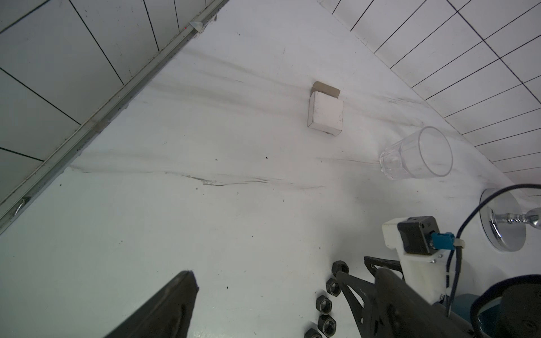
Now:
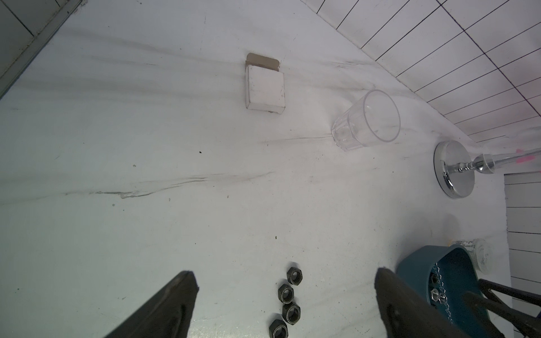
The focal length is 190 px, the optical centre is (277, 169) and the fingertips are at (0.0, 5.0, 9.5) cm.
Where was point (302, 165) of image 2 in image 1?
[349, 185]
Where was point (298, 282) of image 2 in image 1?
[336, 294]
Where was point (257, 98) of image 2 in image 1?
[319, 120]
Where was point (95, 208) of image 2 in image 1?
[182, 188]
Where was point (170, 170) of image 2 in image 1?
[241, 168]
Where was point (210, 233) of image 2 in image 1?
[264, 230]
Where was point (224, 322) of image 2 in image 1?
[266, 317]
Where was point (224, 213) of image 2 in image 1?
[278, 215]
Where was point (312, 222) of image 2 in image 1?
[353, 240]
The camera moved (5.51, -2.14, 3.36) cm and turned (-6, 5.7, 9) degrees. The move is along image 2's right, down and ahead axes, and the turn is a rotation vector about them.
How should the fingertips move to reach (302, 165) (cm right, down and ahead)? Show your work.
Match in image 1: (349, 185)
Lens distortion: small
Without the rotation = (349, 185) rotated by (6, -5.7, -9) degrees = (328, 155)
Shift in x = 328 - 302 = 26 px
Pixels from centre = 328 - 277 = 51 px
Depth = (focal length * move right - pixels from centre * move ahead) / shift = (190 * 5.51 - 51 * 3.36) / 26 = (1046.9 - 171.36) / 26 = 875.54 / 26 = 33.7 cm
Right of the camera = (x - centre x) * depth / focal length = (302 - 277) * 33.7 / 190 = 4.4 cm
Down from the camera = (y - centre y) * depth / focal length = (165 - 169) * 33.7 / 190 = -0.7 cm
Offset = (right, down, depth) - fingertips = (4.4, -0.7, 33.7) - (0.0, 5.0, 9.5) = (4.4, -5.7, 24.2) cm
Between the fingers? no
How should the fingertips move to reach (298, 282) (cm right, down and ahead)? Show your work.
Match in image 1: (336, 294)
Lens distortion: small
Without the rotation = (336, 294) rotated by (6, -5.7, -9) degrees = (329, 256)
Shift in x = 329 - 298 = 31 px
Pixels from centre = 329 - 277 = 52 px
Depth = (focal length * move right - pixels from centre * move ahead) / shift = (190 * 5.51 - 52 * 3.36) / 31 = (1046.9 - 174.72) / 31 = 872.18 / 31 = 28.1 cm
Right of the camera: about 3.0 cm
Down from the camera: about 15.6 cm
Offset = (right, down, depth) - fingertips = (3.0, 15.6, 28.1) - (0.0, 5.0, 9.5) = (3.0, 10.6, 18.6) cm
Between the fingers? no
